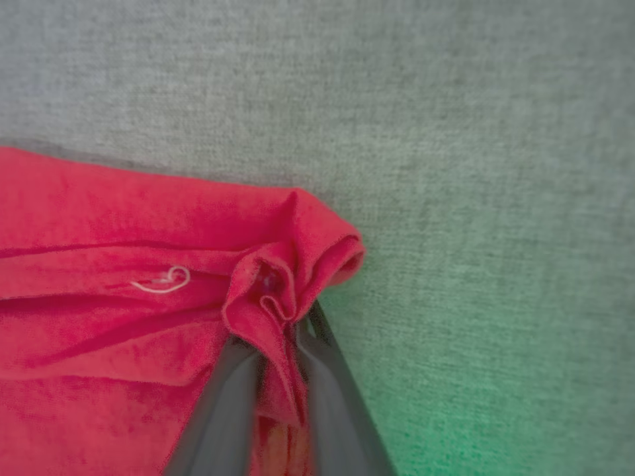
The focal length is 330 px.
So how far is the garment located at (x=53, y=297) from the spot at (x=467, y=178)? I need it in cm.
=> ~11.8 centimeters
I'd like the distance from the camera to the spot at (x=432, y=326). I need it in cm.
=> ~8.8 centimeters
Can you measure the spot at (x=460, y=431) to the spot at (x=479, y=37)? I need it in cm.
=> ~10.0 centimeters
